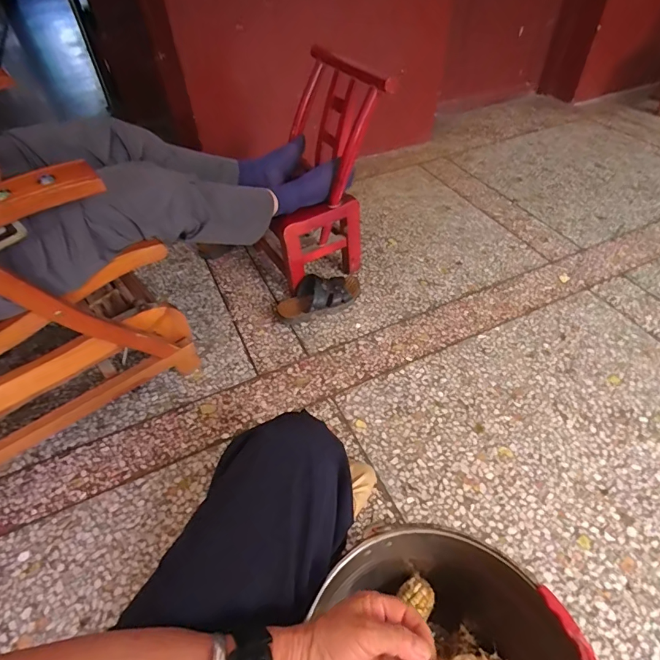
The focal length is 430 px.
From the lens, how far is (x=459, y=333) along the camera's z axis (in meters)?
1.203

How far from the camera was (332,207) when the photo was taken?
3.877 feet

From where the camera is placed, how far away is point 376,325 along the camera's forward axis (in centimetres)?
123.4

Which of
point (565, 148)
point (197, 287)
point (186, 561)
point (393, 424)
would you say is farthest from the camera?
point (565, 148)

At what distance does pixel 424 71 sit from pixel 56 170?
1.626m

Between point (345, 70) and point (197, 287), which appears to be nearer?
point (345, 70)

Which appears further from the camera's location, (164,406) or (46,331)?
(46,331)

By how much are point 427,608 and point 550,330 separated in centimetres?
84.6

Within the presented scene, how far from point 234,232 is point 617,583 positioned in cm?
103.6

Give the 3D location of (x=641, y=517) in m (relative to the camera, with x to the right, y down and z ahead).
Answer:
(0.613, 0.369, 0.855)

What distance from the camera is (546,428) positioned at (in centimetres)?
99.3

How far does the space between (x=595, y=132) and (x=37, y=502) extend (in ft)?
8.022

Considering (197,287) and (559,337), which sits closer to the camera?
(559,337)

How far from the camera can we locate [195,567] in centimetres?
41.1

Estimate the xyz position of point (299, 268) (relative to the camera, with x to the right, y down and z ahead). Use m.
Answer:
(-0.089, -0.180, 1.267)

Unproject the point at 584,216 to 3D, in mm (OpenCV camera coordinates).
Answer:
(913, -405, 1556)

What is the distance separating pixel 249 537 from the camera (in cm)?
41.0

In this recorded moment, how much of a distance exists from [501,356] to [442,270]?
361mm

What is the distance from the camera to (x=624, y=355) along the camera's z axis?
3.684 ft

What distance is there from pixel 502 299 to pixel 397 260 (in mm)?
349

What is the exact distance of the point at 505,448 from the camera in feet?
3.167

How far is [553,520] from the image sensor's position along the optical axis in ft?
2.816

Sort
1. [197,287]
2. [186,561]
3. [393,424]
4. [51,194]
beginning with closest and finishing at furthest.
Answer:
1. [186,561]
2. [51,194]
3. [393,424]
4. [197,287]
